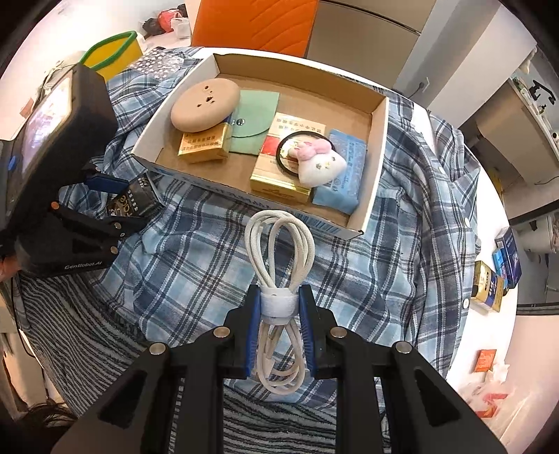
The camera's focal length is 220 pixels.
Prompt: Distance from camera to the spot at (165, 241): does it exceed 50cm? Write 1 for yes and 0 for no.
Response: 0

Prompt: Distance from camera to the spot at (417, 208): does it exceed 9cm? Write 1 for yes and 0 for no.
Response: 1

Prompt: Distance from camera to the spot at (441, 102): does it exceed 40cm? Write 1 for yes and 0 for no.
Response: 1

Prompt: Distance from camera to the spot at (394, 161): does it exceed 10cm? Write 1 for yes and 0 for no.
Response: 1

